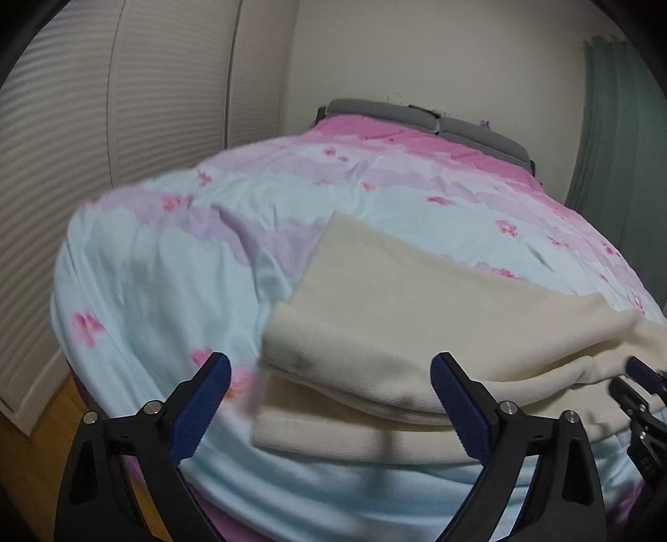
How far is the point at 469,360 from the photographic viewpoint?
18.4 centimetres

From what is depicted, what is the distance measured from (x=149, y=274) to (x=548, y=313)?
0.48m

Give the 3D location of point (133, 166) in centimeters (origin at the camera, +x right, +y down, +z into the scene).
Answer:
(-85.5, -50.9, 78.5)

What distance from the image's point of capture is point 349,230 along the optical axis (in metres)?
0.28

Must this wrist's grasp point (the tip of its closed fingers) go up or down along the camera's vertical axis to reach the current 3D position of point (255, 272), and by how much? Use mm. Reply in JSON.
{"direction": "up", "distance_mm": 47}

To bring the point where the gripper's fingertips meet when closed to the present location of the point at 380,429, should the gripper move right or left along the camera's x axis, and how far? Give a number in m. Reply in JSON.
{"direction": "right", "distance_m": 0.031}

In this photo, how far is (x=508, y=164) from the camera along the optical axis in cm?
133.3

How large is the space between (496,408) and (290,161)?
694 mm

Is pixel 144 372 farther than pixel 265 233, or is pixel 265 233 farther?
pixel 265 233

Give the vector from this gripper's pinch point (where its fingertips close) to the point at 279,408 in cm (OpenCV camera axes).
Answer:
(-3.1, 4.4, 1.6)

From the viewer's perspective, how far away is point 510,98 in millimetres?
1441

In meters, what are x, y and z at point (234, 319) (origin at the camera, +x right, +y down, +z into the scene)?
(-0.086, 0.033, 0.218)

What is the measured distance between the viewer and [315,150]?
71.2 centimetres

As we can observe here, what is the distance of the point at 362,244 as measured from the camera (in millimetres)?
272

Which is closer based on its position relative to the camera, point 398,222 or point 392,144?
point 398,222

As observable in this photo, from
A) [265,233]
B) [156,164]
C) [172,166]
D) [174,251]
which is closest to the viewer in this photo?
[174,251]

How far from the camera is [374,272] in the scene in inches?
9.99

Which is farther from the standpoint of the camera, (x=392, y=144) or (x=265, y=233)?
(x=392, y=144)

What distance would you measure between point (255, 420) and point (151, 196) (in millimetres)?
394

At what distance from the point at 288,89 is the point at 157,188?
2.30 meters

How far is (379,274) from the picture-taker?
0.829ft

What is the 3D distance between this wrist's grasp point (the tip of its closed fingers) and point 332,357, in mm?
4

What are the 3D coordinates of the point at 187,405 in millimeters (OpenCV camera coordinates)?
(-46, 39, 66)

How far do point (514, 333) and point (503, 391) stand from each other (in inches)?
4.91

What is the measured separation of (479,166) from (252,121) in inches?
65.33

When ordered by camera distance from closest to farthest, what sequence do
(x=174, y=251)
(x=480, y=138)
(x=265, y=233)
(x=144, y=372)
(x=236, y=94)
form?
(x=144, y=372), (x=174, y=251), (x=265, y=233), (x=236, y=94), (x=480, y=138)

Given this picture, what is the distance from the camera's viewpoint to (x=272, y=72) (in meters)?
1.60
